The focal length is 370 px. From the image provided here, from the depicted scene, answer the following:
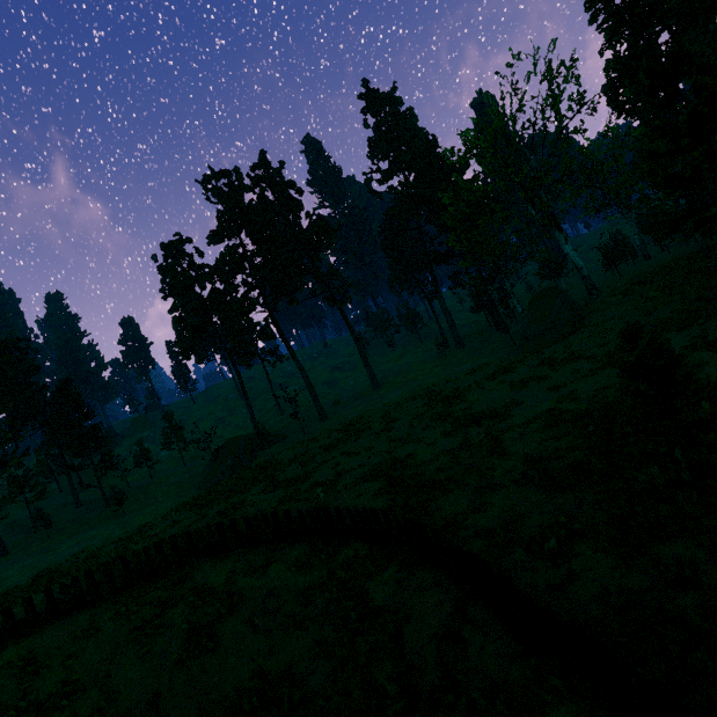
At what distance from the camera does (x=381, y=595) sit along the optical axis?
1008 centimetres

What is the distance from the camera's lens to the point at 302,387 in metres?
77.7

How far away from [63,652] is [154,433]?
233 feet

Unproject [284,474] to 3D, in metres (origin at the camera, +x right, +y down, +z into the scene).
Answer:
(-5.61, 8.80, 28.12)

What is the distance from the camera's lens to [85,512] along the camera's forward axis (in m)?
45.6

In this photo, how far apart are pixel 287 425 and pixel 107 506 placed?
23.8 meters

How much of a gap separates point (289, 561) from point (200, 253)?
46.1 meters

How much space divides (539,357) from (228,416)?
62.4m

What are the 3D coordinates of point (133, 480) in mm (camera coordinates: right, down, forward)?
(-35392, 19197, 58542)

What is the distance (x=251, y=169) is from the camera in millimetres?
51097

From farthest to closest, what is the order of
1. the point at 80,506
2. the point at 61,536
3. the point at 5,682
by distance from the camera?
the point at 80,506
the point at 61,536
the point at 5,682

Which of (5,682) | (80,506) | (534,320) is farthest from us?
(80,506)

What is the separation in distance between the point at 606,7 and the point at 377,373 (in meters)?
49.6

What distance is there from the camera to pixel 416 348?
231 ft

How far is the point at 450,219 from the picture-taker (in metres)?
43.2

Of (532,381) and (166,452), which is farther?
(166,452)

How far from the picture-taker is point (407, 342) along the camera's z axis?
78.1m

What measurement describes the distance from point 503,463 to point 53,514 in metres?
60.1

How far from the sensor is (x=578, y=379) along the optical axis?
20437 millimetres

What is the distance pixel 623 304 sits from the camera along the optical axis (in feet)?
99.9

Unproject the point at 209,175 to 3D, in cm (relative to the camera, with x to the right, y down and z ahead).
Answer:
(-1954, -2392, 4865)

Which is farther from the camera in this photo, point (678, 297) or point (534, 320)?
point (534, 320)

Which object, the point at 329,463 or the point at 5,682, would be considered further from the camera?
the point at 329,463
